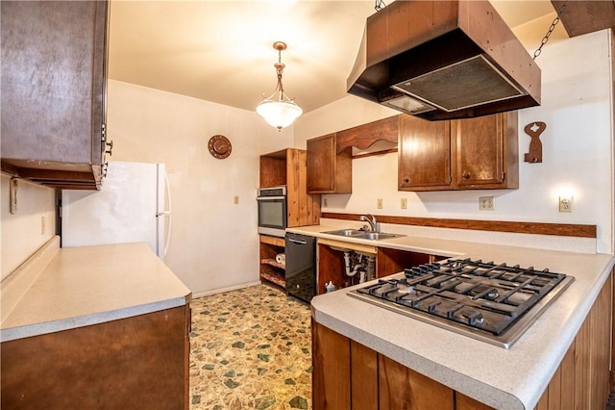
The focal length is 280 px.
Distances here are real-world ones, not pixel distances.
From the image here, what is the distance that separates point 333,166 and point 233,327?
2.00 metres

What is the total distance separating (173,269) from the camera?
3.39 metres

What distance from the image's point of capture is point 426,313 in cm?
86

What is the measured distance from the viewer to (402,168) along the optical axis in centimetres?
255

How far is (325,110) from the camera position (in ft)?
12.6

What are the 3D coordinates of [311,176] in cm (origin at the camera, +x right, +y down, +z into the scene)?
(5, -36, 360)

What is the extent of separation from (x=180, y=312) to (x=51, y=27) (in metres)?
0.97

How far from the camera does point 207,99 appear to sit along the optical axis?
3570mm

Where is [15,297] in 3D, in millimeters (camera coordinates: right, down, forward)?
(-1034, 329, 1004)

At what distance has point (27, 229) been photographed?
4.40 ft

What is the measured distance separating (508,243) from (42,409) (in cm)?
270

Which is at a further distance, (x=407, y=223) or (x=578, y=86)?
(x=407, y=223)

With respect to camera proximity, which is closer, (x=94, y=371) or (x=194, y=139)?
(x=94, y=371)

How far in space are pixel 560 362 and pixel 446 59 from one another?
0.98 meters

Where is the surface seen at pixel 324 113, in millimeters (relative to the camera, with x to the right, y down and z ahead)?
(229, -1249, 3854)

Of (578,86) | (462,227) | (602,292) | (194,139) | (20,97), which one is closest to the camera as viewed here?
(20,97)

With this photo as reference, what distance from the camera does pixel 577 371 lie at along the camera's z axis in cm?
98

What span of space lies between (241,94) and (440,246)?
2728 millimetres

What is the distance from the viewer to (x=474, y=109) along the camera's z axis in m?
1.56

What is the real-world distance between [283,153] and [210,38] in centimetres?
178

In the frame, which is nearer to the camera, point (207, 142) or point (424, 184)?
point (424, 184)

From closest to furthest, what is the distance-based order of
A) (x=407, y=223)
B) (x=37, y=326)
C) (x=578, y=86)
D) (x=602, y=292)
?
(x=37, y=326) < (x=602, y=292) < (x=578, y=86) < (x=407, y=223)

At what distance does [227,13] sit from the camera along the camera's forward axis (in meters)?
1.95
